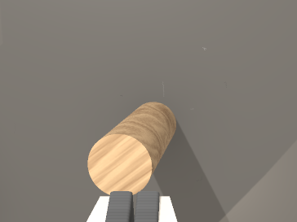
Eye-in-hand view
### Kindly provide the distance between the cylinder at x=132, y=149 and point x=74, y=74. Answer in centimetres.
9.4 centimetres

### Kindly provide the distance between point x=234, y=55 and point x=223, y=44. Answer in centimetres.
0.8 centimetres

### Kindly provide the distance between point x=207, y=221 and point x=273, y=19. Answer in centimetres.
11.2 centimetres

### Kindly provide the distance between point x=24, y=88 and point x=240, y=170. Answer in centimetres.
12.4 centimetres

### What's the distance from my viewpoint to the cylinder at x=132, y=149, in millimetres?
168 millimetres

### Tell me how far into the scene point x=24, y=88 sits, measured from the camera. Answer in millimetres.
255 millimetres

